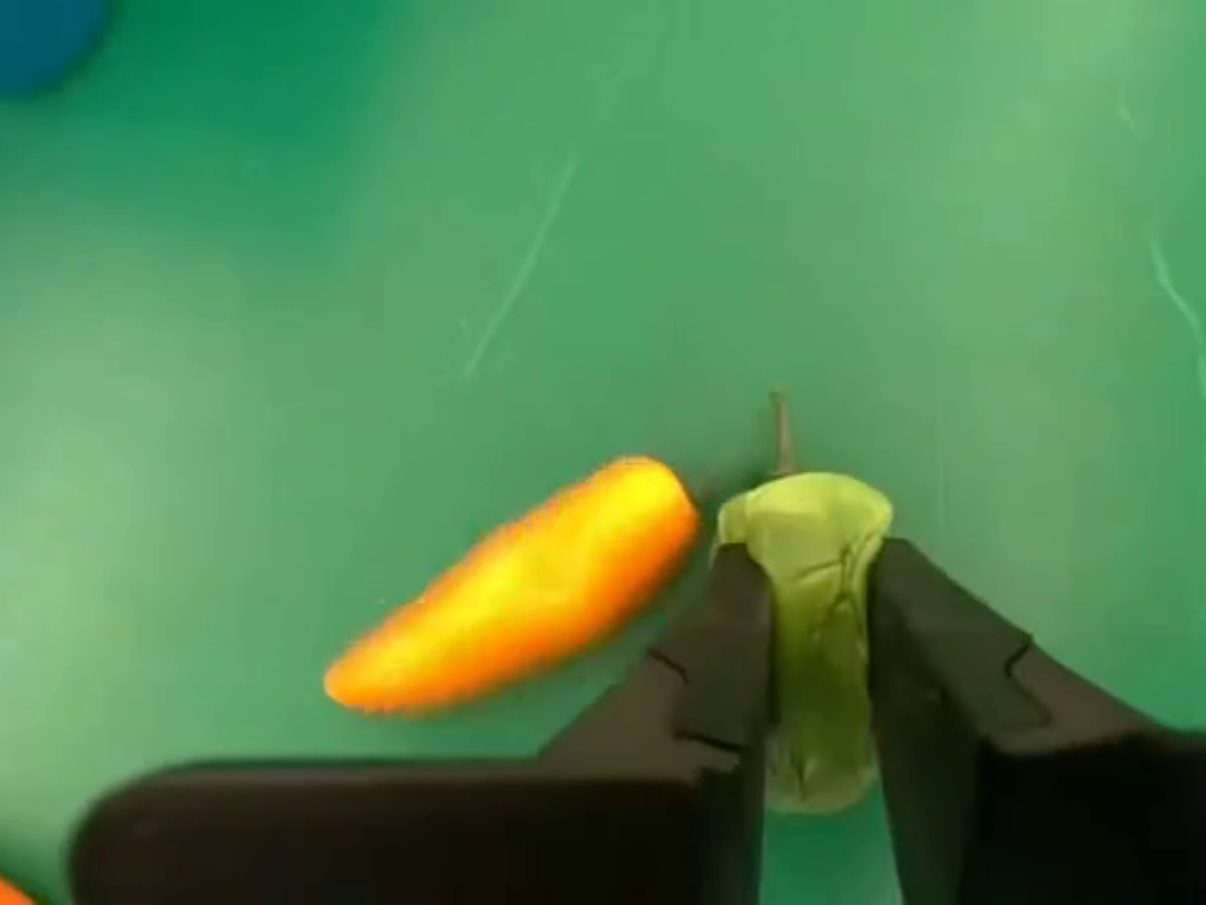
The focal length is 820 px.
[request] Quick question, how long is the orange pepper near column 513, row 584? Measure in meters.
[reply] 0.053 m
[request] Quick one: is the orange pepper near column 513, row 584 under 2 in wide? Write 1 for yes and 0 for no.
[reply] 1
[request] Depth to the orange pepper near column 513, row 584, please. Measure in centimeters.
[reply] 10.6 cm
